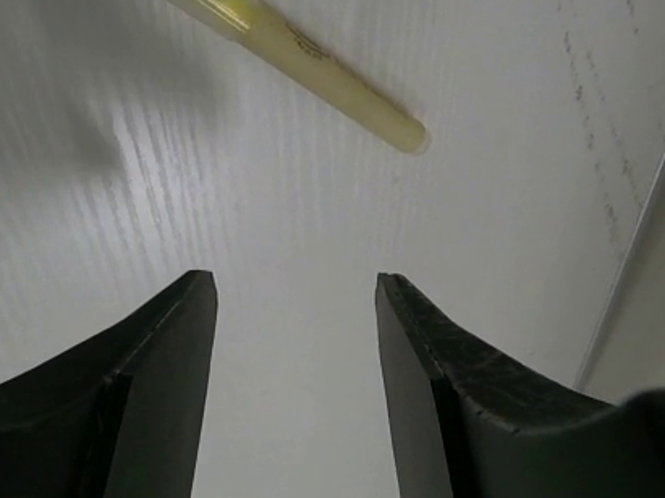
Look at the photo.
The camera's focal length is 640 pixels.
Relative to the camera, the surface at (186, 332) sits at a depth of 4.7 in.
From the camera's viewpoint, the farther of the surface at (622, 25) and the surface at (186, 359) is the surface at (622, 25).
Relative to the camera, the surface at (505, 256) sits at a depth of 11.6 in.
